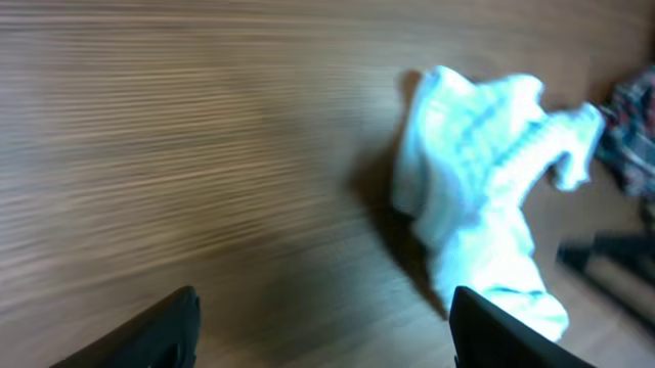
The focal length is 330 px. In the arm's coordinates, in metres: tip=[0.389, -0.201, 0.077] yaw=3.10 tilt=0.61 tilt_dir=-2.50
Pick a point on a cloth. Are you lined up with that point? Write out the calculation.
Cloth: pixel (626, 147)
Where the gripper would land if it went straight down: (244, 235)
Error right in the picture ≈ 0.371 m
Error up in the picture ≈ 0.053 m
Picture right, in the arm's axes = (cos(yaw), sin(yaw)) = (cos(3.10), sin(3.10)) = (-0.999, 0.042)
Picture up, in the arm's axes = (-sin(yaw), cos(yaw)) = (-0.042, -0.999)
Move = error right · picture right + error up · picture up = 0.371 · (-0.999, 0.042) + 0.053 · (-0.042, -0.999) = (-0.373, -0.037) m
New position = tip + move = (0.389, -0.201) + (-0.373, -0.037) = (0.016, -0.238) m
Length of the move = √((-0.373)² + (-0.037)²) = 0.375 m
Lined up (within 0.02 m)? 0.375 ≥ 0.02, so no
